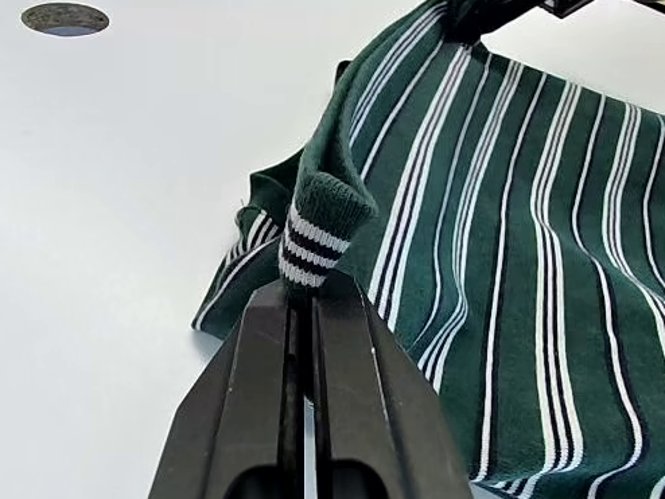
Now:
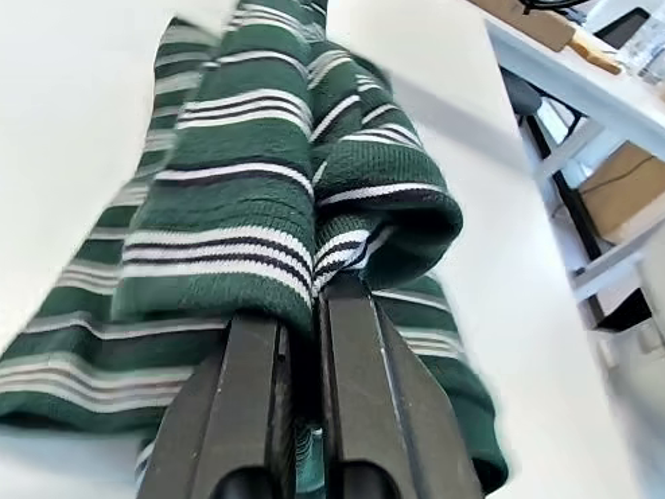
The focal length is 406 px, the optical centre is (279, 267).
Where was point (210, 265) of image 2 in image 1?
moved
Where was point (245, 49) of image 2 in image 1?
moved
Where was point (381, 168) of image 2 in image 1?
moved
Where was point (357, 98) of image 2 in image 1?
moved
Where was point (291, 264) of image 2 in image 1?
moved
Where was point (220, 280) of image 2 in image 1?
moved
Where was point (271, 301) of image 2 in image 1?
moved
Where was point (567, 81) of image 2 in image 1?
out of view
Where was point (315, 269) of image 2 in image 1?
moved
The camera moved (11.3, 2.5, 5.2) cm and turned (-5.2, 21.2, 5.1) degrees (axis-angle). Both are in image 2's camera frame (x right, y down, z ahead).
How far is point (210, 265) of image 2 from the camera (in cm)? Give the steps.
Same point in image 1: it moved, so can't triangulate
Depth ≈ 8.1 cm
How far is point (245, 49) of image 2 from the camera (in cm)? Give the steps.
Same point in image 1: it moved, so can't triangulate
Depth ≈ 12.8 cm
